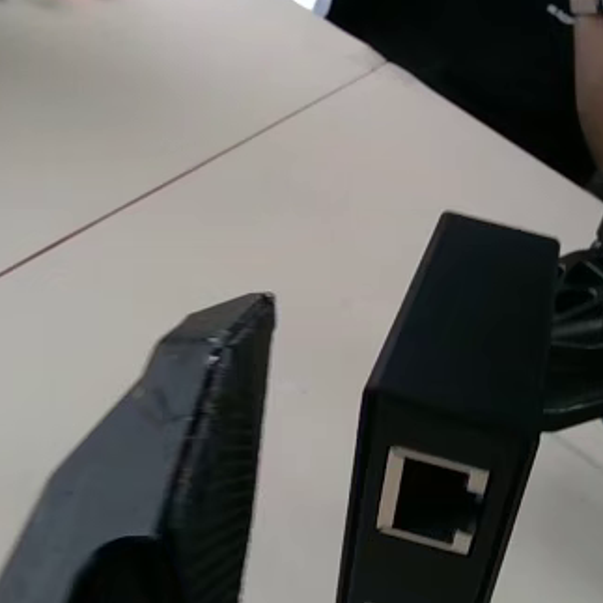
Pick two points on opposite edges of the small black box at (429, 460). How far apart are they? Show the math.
Physical size: about 2.1 cm
Edges: (357, 442), (525, 484)
Apparent size = sqrt((525 - 357)^2 + (484 - 442)^2) = 173 px
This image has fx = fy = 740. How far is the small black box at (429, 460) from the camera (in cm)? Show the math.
Depth = focal length * physical size / apparent size = 740 * 2.1 / 173 = 9.0 cm
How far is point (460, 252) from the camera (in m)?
0.115
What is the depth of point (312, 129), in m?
0.489
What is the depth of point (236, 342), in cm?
8.4
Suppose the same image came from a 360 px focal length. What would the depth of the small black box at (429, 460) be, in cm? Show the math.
Depth = focal length * physical size / apparent size = 360 * 2.1 / 173 = 4.4 cm
